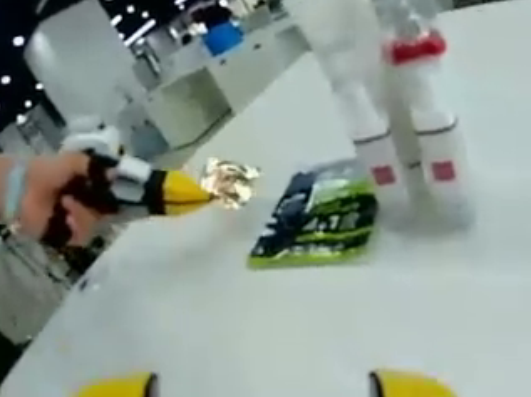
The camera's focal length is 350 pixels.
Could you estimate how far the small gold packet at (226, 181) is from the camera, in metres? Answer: The distance from the camera to the small gold packet at (226, 181) is 0.360 m.
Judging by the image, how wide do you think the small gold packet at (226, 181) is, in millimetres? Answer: A gripper closing on the small gold packet at (226, 181) needs an opening of about 56 mm.
